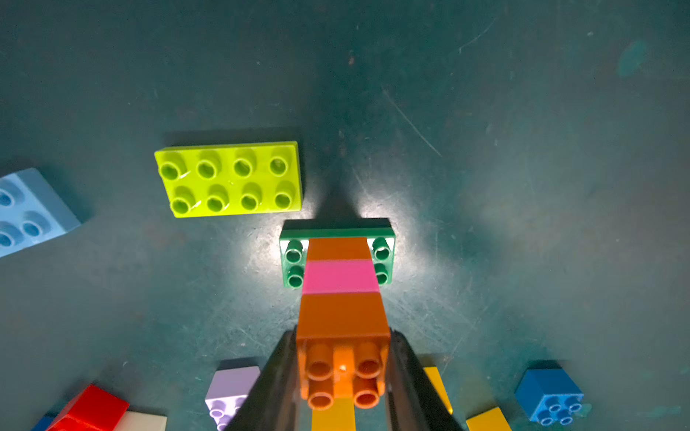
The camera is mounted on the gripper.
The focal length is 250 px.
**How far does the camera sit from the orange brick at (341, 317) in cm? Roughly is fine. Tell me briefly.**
The orange brick at (341, 317) appears at a camera distance of 8 cm.

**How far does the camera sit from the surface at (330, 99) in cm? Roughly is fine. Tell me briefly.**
The surface at (330, 99) appears at a camera distance of 10 cm.

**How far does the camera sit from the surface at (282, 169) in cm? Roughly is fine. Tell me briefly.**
The surface at (282, 169) appears at a camera distance of 11 cm.

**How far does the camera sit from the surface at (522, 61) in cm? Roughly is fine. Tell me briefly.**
The surface at (522, 61) appears at a camera distance of 10 cm.

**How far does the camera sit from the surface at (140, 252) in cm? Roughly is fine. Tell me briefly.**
The surface at (140, 252) appears at a camera distance of 13 cm.

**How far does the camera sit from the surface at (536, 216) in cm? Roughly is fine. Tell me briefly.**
The surface at (536, 216) appears at a camera distance of 13 cm.

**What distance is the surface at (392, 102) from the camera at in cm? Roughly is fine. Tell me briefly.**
The camera is separated from the surface at (392, 102) by 11 cm.

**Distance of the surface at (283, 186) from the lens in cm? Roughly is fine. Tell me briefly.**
The surface at (283, 186) sits 12 cm from the camera.

